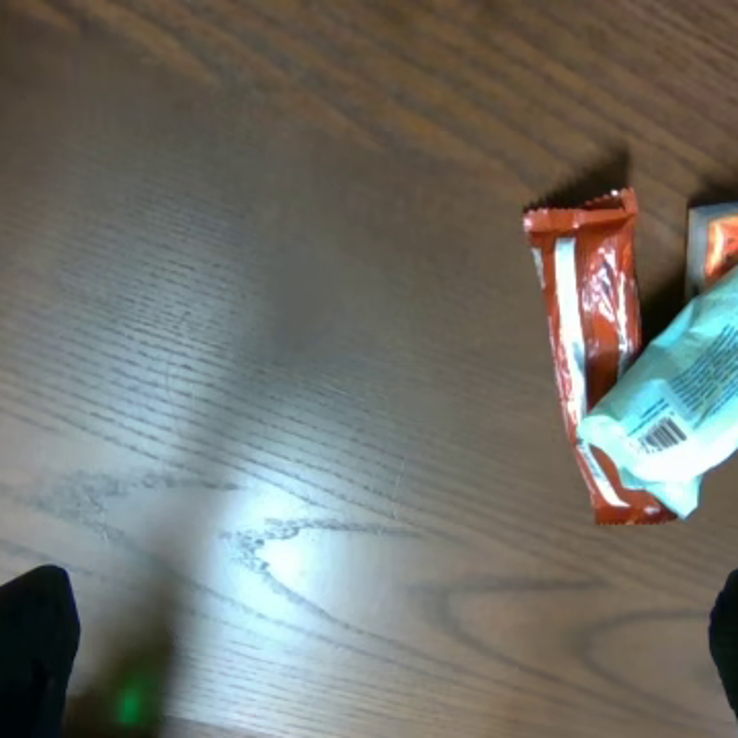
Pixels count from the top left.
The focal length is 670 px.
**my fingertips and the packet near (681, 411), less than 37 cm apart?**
yes

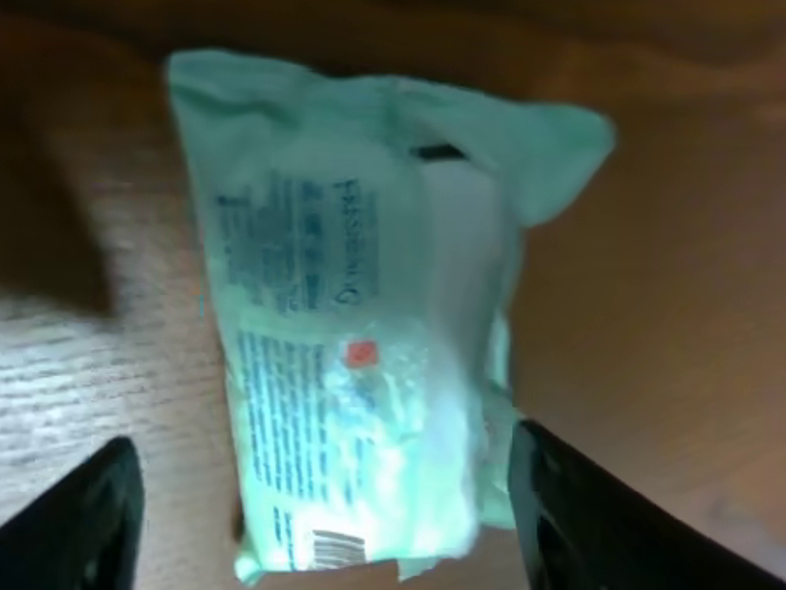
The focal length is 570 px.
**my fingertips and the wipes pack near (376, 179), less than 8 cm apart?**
yes

